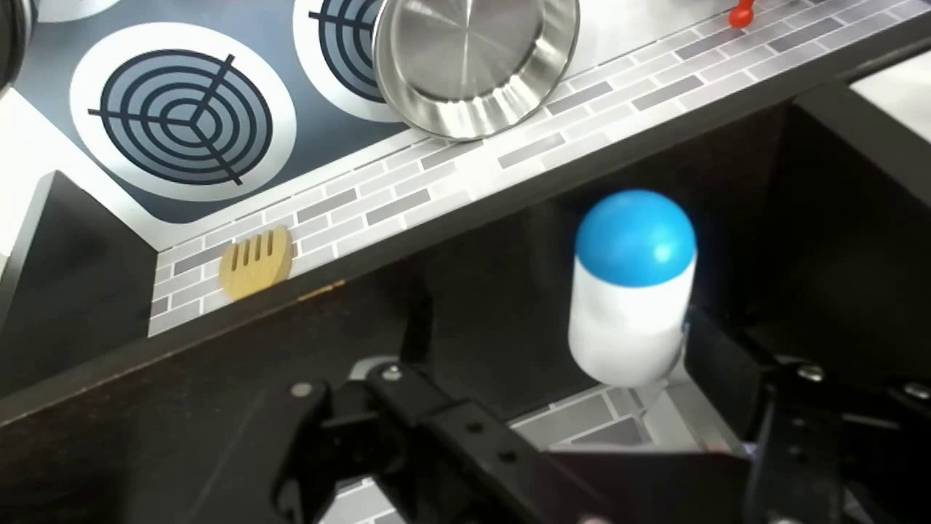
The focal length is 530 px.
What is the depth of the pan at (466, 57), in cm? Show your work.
True size: about 11.8 cm
Opposite edges: (374, 70), (566, 70)
Size in the image = 566 - 374 = 192 px
Distance = focal length * true size / size in the image = 530 * 11.8 / 192 = 32.6 cm
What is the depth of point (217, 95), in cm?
30.9
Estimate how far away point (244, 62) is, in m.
0.299
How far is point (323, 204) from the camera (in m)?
0.350
